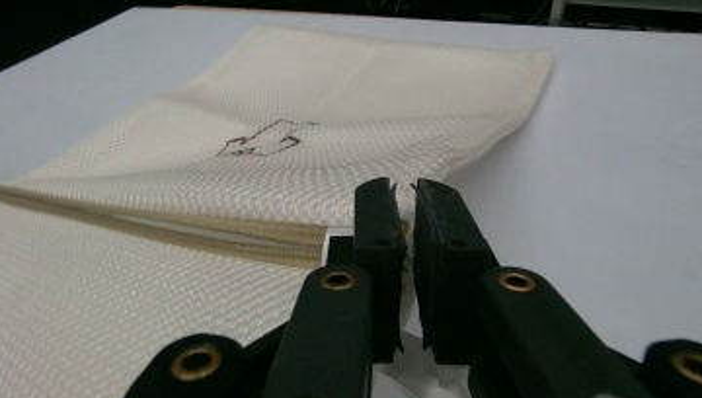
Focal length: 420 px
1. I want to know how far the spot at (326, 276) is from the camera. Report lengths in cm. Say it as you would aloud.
eight centimetres
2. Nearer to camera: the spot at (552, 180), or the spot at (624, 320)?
the spot at (624, 320)
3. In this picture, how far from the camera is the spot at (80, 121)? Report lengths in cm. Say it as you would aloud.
thirty-seven centimetres
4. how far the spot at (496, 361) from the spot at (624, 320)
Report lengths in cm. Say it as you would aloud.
fourteen centimetres
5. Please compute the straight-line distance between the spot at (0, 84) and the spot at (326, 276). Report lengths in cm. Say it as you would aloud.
fifty-five centimetres
